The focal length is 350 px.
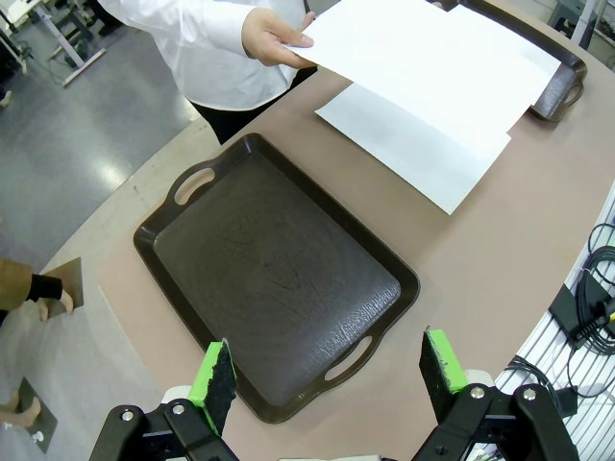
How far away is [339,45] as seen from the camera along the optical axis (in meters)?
0.407

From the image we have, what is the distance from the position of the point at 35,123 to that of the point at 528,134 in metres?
3.247

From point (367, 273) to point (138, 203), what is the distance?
153.4 cm

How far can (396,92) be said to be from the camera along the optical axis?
368mm

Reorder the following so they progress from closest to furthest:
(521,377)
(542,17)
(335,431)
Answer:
(335,431), (521,377), (542,17)

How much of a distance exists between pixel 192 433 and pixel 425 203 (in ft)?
1.658

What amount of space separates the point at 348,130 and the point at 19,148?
115.27 inches

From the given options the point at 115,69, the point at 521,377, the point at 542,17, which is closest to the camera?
the point at 521,377

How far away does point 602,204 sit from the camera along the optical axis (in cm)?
47.2

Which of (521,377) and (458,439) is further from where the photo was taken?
(521,377)

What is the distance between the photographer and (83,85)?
2.222 m

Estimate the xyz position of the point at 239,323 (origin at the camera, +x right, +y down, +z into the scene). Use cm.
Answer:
(-9.8, 13.0, 49.3)

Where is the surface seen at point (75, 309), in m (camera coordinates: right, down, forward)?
(-1.193, 0.387, 1.495)

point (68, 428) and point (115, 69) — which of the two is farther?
point (115, 69)

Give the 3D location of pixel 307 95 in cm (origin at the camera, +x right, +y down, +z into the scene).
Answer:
(0.3, -26.8, 63.3)

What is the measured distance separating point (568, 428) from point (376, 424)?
1.430 ft

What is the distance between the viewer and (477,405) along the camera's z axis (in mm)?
84

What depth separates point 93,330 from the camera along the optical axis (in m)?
1.438

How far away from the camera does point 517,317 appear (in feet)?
1.439

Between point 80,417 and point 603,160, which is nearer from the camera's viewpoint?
point 603,160

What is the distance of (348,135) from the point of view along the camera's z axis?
1.918 ft

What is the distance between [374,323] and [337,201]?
187 mm

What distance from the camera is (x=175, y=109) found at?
6.204 ft
